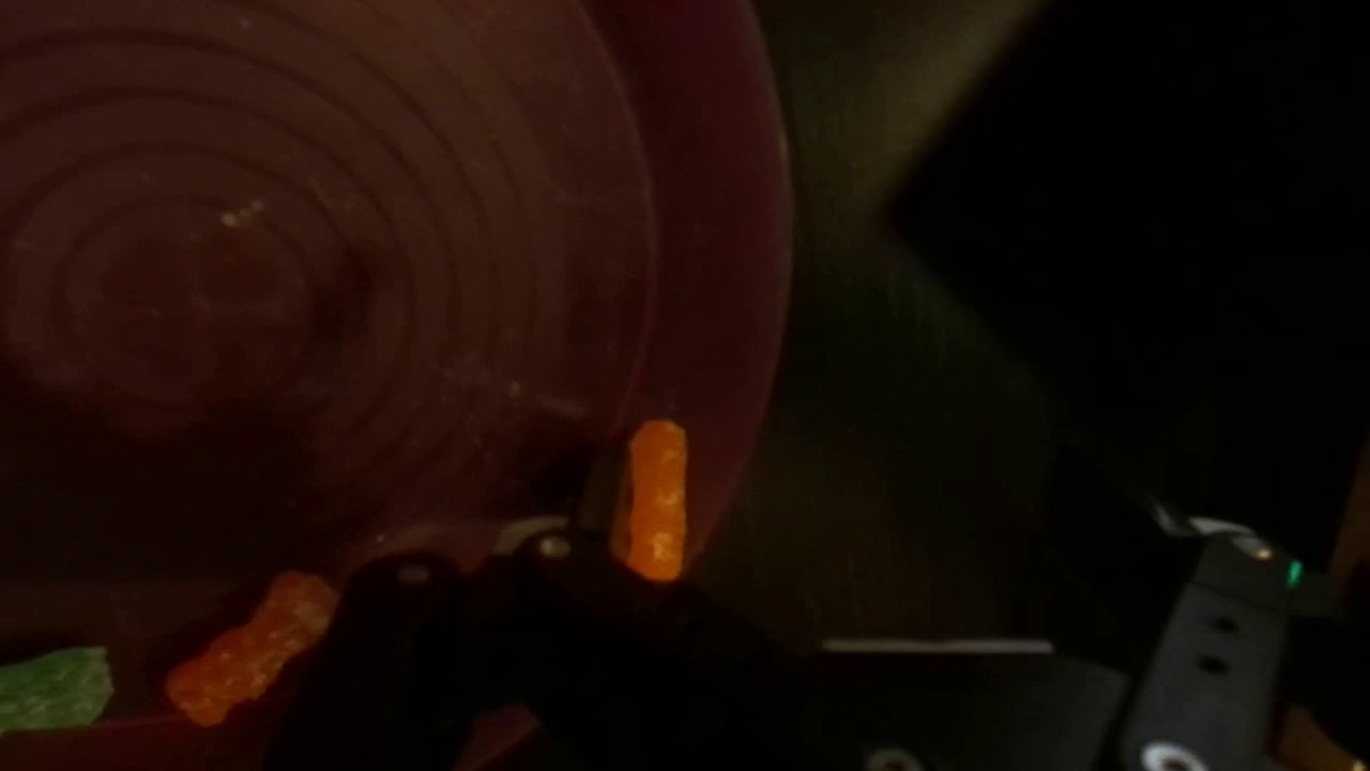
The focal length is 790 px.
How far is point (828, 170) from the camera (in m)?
0.165
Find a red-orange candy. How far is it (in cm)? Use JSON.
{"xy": [252, 647], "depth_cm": 13.0}
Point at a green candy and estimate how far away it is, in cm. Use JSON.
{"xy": [54, 689], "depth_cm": 12.0}
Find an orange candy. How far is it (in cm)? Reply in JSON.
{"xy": [657, 503], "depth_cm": 14.5}
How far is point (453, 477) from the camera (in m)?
0.145
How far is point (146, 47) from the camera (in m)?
0.103
